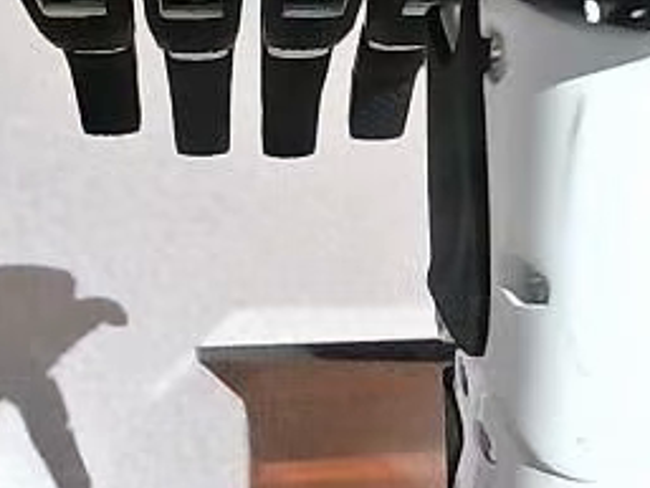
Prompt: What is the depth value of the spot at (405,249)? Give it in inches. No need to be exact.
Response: 29 in

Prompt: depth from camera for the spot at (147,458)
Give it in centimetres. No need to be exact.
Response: 58 cm

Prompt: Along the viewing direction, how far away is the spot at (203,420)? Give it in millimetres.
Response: 608 mm

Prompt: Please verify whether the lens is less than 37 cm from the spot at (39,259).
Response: nope

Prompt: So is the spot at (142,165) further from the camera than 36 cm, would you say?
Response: yep

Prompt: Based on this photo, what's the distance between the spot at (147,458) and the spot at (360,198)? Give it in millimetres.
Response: 286 mm

